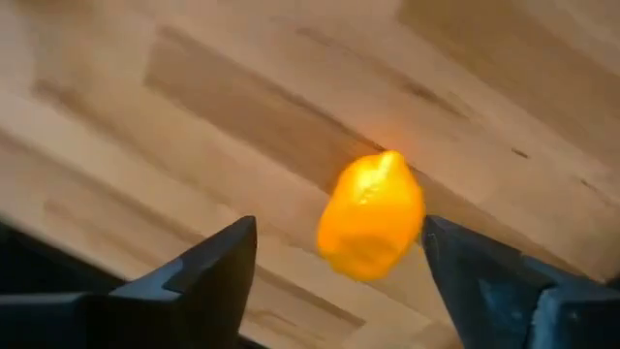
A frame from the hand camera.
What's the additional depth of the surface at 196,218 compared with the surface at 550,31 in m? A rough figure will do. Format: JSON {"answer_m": 0.10}
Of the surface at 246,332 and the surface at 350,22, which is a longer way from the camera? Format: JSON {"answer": "surface at 246,332"}
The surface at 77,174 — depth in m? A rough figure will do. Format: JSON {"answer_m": 0.23}
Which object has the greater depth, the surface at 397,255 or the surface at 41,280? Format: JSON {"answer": "surface at 41,280"}
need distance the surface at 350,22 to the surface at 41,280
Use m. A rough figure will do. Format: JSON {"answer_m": 0.35}
